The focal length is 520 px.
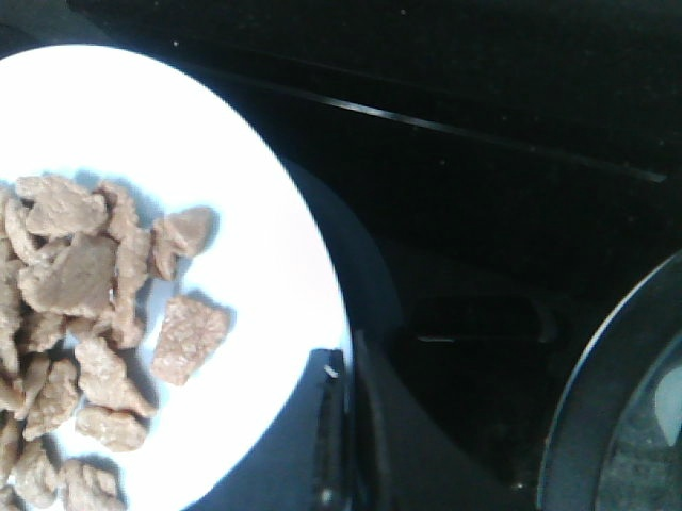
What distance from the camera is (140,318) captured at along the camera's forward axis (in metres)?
0.159

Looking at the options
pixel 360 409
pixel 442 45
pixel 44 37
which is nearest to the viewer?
pixel 360 409

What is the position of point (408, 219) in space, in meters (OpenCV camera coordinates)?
(0.022, -0.007, 0.162)

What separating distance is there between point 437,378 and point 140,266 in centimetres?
9.3

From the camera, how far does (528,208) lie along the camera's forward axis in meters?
0.155

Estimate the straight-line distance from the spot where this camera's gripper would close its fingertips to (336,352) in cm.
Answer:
1.3

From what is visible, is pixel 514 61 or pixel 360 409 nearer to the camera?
pixel 360 409

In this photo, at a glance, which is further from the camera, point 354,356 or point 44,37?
point 44,37

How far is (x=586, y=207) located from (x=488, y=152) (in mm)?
32

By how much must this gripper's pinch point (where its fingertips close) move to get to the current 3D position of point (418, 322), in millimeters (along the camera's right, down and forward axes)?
(21, -9, 38)

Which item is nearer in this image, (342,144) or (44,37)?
(342,144)

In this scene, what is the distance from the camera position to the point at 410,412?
8.5 cm

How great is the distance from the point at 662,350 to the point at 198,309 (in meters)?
0.117

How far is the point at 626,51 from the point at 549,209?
5.0 centimetres

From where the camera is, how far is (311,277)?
0.129 m

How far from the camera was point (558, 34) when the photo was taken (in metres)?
0.157

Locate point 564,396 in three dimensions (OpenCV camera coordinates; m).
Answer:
(0.052, 0.035, 0.122)

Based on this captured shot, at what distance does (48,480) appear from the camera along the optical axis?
0.534ft

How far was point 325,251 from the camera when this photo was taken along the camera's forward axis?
127 mm

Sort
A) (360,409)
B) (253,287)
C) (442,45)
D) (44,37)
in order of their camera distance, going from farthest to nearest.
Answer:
1. (44,37)
2. (442,45)
3. (253,287)
4. (360,409)

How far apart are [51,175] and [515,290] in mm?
149

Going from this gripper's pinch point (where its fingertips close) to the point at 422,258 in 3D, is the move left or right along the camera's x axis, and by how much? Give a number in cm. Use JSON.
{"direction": "right", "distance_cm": 2.3}

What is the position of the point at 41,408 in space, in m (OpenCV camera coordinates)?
(-0.090, 0.050, 0.161)

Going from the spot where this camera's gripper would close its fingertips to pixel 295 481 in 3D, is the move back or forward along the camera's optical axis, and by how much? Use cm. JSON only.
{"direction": "back", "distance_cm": 4.9}

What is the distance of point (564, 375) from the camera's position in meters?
0.130

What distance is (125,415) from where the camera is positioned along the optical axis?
158mm
